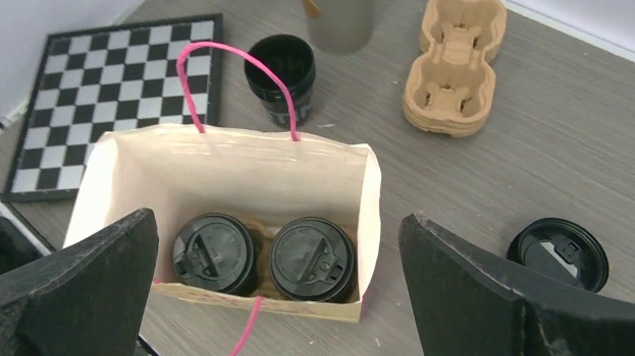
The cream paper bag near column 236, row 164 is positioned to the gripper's left.
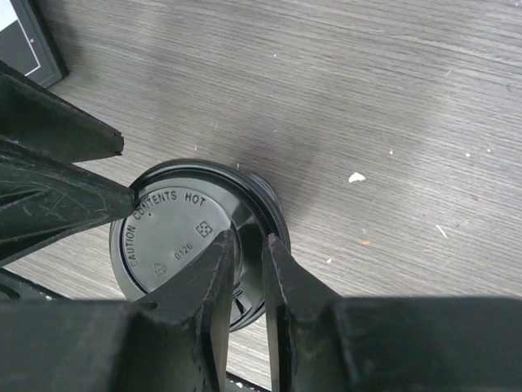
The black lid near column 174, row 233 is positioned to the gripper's left.
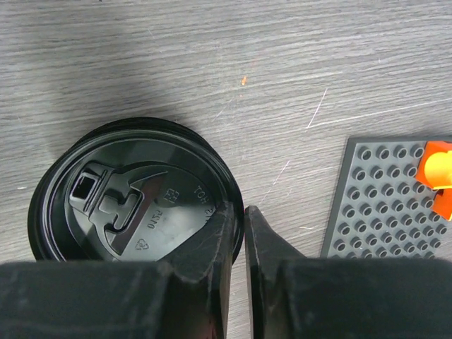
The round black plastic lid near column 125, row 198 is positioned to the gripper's left.
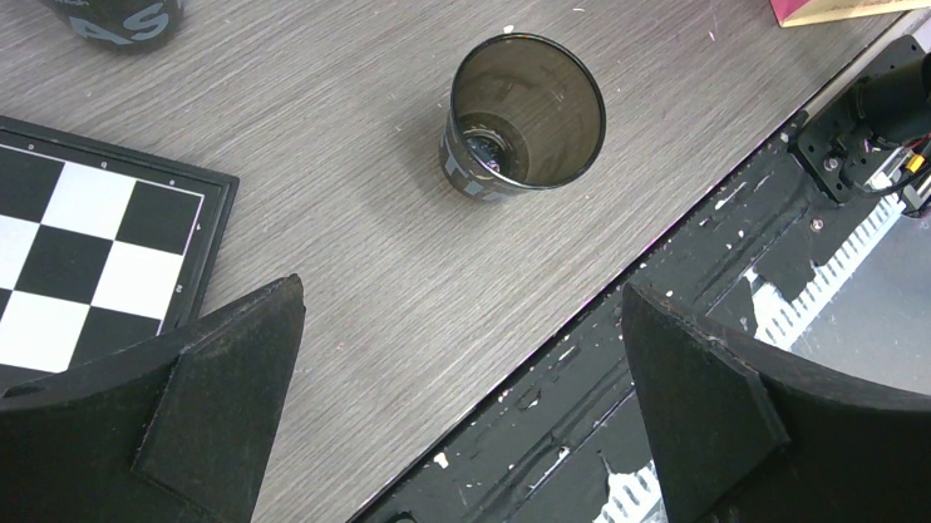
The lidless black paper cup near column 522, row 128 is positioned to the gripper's right.
